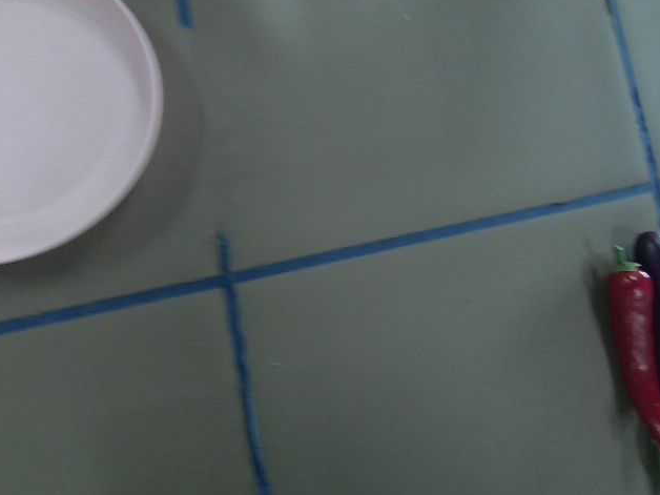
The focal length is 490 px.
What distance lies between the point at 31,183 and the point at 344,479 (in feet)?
1.052

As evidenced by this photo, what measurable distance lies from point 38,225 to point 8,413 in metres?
0.133

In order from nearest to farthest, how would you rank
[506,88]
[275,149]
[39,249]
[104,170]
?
[39,249], [104,170], [275,149], [506,88]

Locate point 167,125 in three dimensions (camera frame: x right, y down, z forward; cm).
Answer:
(-12.4, -9.3, 37.5)

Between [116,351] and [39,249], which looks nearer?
[39,249]

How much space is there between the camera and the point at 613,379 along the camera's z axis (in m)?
0.435

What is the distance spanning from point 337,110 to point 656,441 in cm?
39.3

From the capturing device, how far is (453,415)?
0.404m

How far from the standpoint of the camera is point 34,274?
34.9 centimetres

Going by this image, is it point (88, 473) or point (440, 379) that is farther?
point (440, 379)

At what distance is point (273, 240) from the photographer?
38.5 centimetres

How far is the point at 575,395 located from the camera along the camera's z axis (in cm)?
42.7

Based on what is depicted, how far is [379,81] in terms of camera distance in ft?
1.354

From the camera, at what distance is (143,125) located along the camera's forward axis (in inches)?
13.68

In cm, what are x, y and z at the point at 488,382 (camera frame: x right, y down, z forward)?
(13.4, 11.4, 41.2)

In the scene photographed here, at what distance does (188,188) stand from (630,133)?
0.405 m

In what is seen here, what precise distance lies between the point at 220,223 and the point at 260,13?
0.575 ft

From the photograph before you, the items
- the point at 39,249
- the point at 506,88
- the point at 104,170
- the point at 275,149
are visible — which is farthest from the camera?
the point at 506,88

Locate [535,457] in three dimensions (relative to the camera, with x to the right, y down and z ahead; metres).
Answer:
(0.175, 0.179, 0.415)

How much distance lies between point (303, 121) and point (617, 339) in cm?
33.0

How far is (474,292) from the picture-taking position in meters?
0.416

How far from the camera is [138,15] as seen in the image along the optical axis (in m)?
0.378

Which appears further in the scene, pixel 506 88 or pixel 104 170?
pixel 506 88
